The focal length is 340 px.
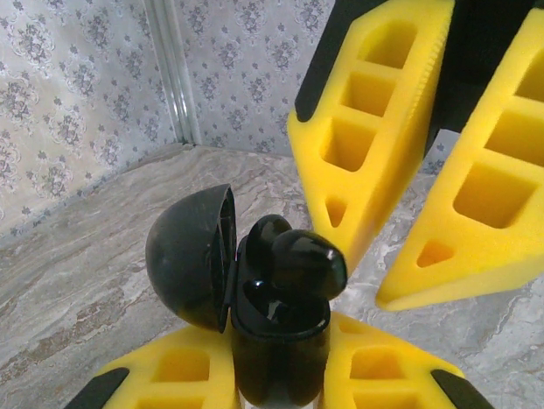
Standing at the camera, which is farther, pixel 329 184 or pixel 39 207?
pixel 39 207

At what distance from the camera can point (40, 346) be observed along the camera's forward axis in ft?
1.046

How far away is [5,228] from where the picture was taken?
1.570 feet

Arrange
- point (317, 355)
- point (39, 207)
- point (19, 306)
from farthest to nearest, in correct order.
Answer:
point (39, 207)
point (19, 306)
point (317, 355)

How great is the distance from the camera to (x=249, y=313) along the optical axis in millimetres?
63

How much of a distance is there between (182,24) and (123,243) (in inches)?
18.33

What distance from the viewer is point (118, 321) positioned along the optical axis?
1.107 feet

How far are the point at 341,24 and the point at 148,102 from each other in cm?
69.1

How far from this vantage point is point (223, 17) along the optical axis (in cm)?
62.6

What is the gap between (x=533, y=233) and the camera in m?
0.058

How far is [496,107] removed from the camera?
64 millimetres

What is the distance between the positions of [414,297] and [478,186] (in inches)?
0.99

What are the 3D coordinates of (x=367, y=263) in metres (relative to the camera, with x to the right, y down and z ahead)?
(0.108, 0.066, 0.389)

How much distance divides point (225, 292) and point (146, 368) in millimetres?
20

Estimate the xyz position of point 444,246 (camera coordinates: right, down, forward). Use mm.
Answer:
(32, 8, 64)

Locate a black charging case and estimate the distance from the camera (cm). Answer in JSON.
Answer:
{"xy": [278, 346], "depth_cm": 6.0}

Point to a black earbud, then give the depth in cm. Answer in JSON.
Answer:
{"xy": [306, 262], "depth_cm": 5.8}

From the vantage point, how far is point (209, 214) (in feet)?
0.229

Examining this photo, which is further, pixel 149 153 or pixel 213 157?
pixel 149 153
